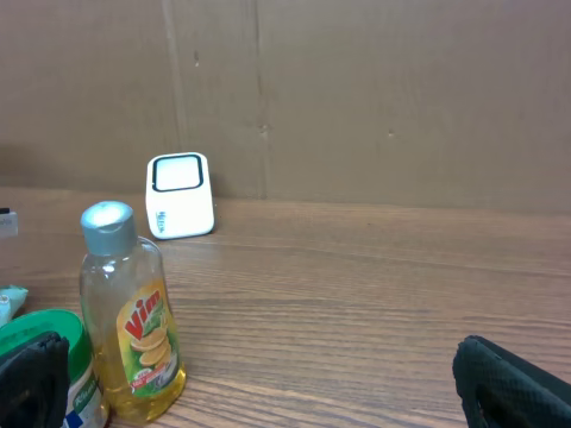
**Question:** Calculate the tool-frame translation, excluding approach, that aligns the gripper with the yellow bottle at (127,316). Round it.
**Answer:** 0.09 metres to the left and 0.09 metres down.

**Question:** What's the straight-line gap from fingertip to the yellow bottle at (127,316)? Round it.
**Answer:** About 0.18 metres.

